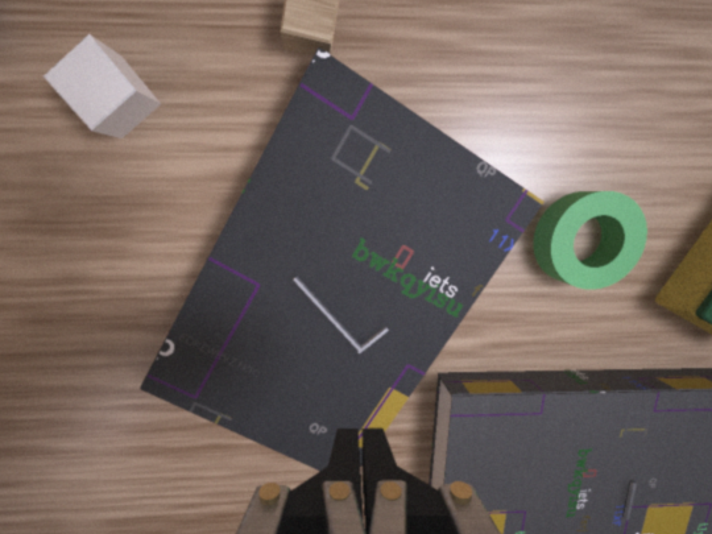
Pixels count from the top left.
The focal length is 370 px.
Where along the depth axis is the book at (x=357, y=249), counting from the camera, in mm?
210
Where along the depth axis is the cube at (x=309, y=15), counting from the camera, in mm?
181
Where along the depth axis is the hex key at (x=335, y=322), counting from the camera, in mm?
214
